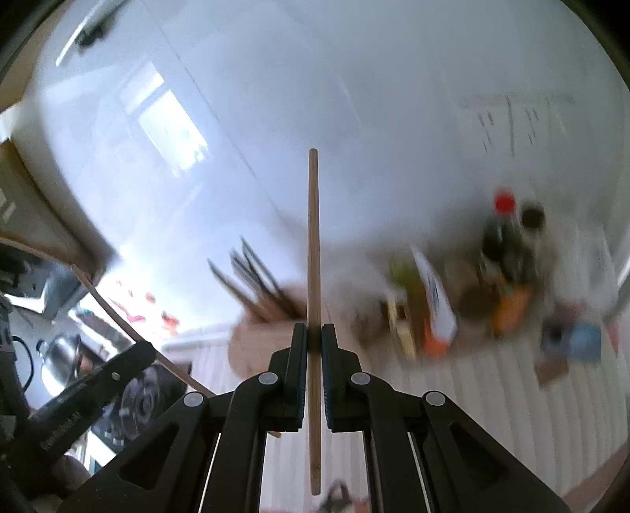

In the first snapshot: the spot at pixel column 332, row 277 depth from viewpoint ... 0.46 m
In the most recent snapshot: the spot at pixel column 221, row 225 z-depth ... 0.39 m
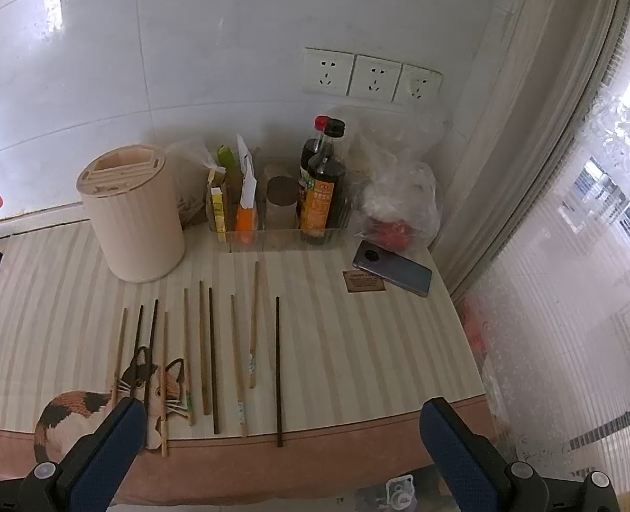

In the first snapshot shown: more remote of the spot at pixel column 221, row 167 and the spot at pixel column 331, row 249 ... The spot at pixel column 331, row 249
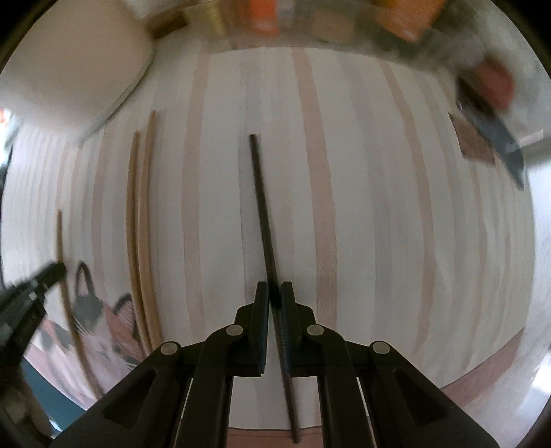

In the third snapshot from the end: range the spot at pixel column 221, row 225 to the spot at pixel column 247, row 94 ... 0.22 m
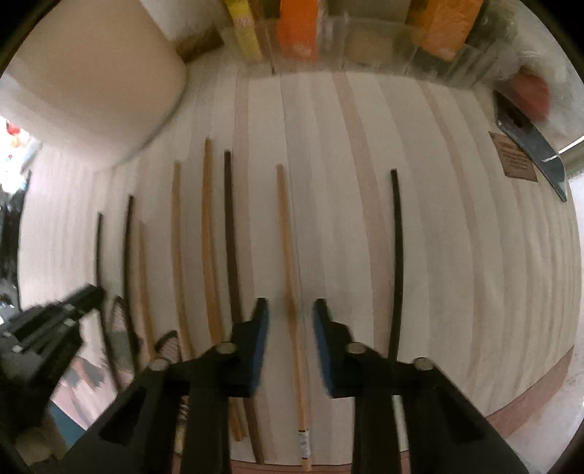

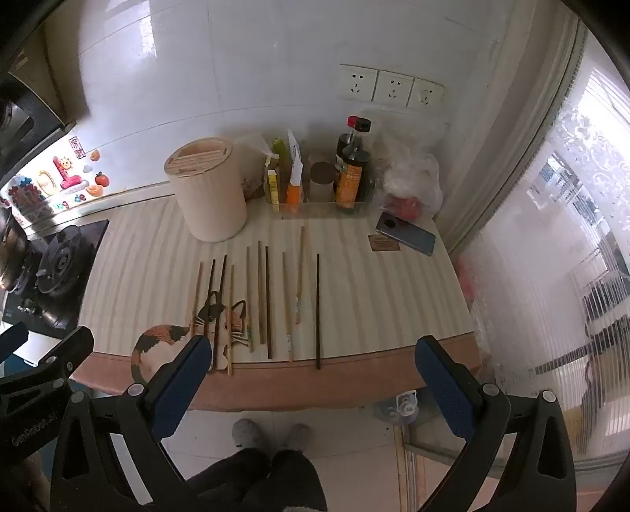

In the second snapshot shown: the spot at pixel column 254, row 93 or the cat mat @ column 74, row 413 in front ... The cat mat @ column 74, row 413
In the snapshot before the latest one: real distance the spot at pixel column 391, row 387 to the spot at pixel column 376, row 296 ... 0.08 m
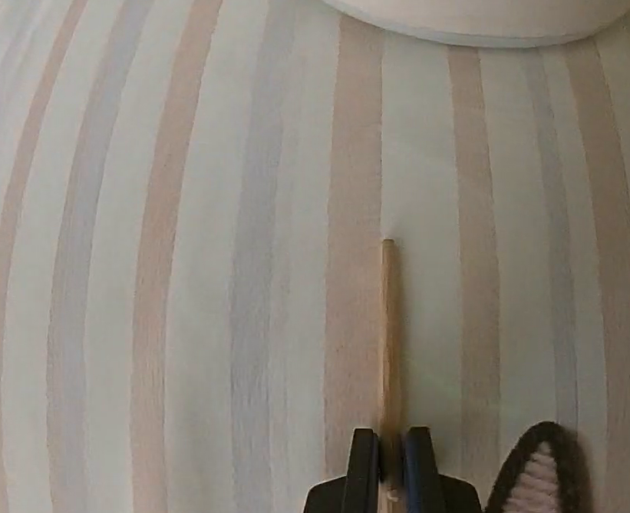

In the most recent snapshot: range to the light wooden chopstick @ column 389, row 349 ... 0.14 m
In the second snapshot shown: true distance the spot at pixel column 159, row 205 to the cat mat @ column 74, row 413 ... 0.38 m
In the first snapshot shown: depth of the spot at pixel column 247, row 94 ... 0.26 m
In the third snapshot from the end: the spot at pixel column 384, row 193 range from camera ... 0.14 m
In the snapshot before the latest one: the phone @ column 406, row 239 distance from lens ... 0.61 m
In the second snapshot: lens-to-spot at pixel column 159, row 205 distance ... 0.49 m
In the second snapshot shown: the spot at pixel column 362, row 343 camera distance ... 0.55 m
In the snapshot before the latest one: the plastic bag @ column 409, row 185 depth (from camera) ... 0.55 m
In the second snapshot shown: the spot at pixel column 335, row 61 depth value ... 0.56 m
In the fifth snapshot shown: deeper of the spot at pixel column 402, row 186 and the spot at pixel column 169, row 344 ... The spot at pixel column 402, row 186
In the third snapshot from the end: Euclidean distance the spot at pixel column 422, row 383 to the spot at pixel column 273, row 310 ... 0.10 m
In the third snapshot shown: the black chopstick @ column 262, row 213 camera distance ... 0.14 m
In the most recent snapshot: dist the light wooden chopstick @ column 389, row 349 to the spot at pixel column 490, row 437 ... 0.04 m
